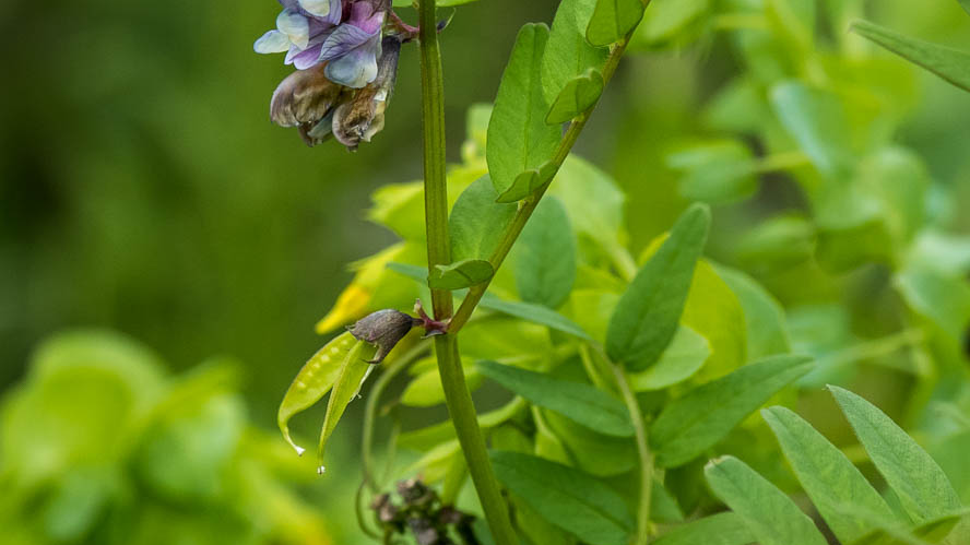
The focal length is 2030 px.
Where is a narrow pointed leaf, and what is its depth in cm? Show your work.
Location: (657, 294)
Endpoints: (622, 364), (702, 204)
Span in the image = √((702 - 622)² + (364 - 204)²) = 179 px
Actual span ≈ 2.3 cm
Distance from the camera = focal length × actual span / span in the image = 2030 × 2.3 / 179 = 26.1 cm
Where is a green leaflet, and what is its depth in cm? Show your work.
Location: (520, 116)
Endpoints: (510, 201), (531, 24)
Span in the image = √((531 - 510)² + (201 - 24)²) = 178 px
Actual span ≈ 2.1 cm
Distance from the camera = focal length × actual span / span in the image = 2030 × 2.1 / 178 = 23.9 cm
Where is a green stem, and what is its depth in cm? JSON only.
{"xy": [641, 466], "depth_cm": 26.3}
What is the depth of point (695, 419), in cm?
25.8
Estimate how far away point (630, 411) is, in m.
0.261
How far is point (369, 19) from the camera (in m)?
0.229
